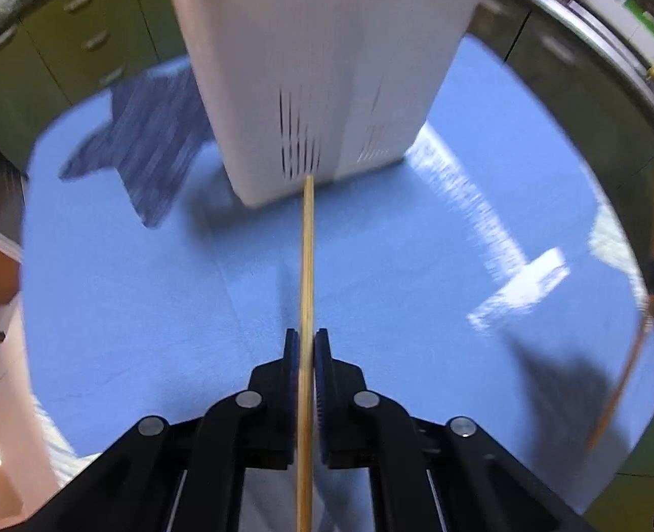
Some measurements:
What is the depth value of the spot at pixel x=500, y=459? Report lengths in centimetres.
5.4 centimetres
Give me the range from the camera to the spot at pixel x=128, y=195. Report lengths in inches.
7.9 inches
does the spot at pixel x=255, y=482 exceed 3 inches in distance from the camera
yes
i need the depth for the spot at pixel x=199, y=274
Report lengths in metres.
0.186 metres
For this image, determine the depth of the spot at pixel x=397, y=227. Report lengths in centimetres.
20.9 centimetres
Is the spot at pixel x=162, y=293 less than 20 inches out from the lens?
yes
